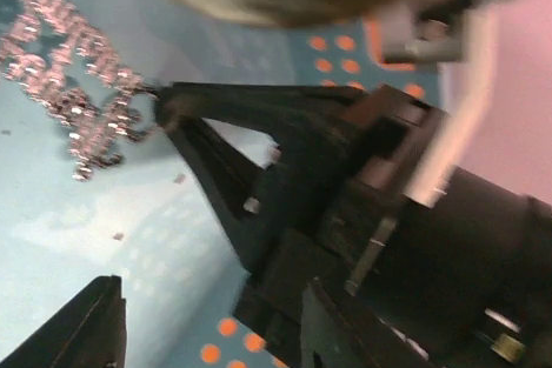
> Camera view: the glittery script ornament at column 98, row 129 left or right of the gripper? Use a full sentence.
Relative to the gripper, the glittery script ornament at column 98, row 129 is on the left.
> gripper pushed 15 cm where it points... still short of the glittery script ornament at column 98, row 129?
no
